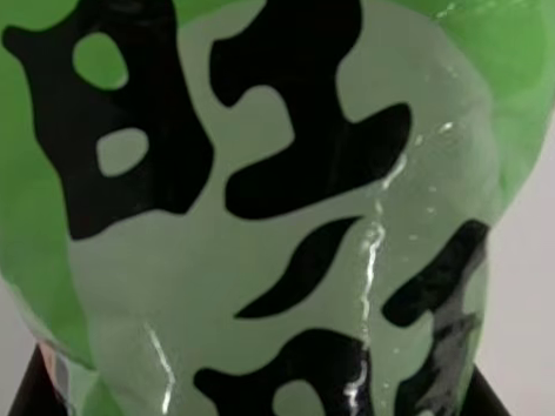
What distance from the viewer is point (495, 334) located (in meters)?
0.30

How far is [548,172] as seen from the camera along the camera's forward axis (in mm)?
306

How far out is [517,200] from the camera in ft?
1.00

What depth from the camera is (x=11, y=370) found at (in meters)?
0.29

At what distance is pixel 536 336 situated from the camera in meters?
0.29
